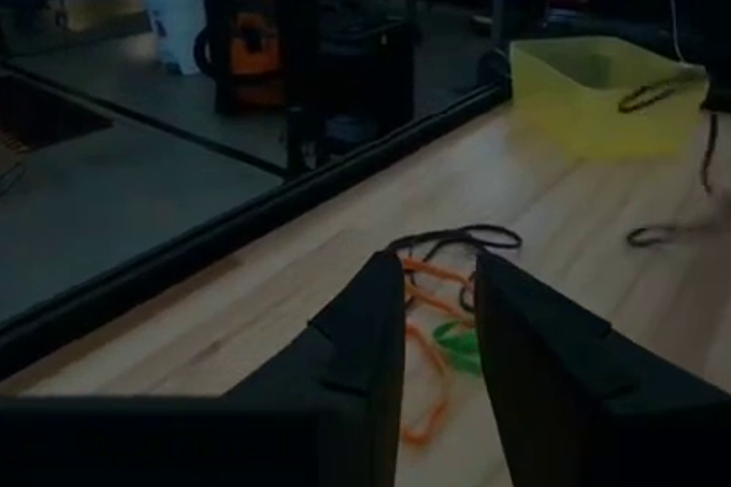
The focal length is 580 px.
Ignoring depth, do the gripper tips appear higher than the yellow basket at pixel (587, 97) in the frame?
No.

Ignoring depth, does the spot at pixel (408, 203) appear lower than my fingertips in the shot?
No.

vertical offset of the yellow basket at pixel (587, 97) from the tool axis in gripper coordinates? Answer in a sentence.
Move 4.4 centimetres down.

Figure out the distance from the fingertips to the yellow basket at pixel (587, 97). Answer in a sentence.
Distance is 42.9 centimetres.

